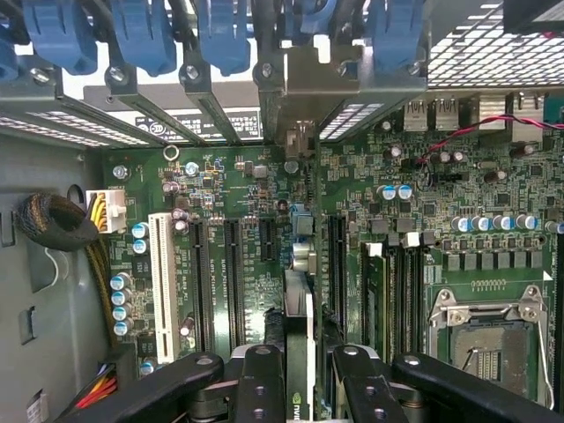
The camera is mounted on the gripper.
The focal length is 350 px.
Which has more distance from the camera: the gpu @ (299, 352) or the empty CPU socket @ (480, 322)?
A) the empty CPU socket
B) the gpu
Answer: A) the empty CPU socket
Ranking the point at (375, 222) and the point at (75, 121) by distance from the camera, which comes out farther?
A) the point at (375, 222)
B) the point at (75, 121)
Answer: A) the point at (375, 222)
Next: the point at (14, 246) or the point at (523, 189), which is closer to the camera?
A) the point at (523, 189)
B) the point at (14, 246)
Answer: B) the point at (14, 246)
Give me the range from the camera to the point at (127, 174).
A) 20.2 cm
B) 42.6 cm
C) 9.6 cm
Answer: A) 20.2 cm
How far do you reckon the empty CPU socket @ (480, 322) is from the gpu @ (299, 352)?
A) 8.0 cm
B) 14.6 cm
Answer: B) 14.6 cm
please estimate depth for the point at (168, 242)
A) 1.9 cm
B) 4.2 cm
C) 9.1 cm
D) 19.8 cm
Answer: D) 19.8 cm
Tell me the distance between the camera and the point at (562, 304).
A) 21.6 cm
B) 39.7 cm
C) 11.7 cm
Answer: A) 21.6 cm
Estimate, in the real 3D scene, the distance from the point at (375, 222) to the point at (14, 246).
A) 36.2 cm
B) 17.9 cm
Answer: B) 17.9 cm
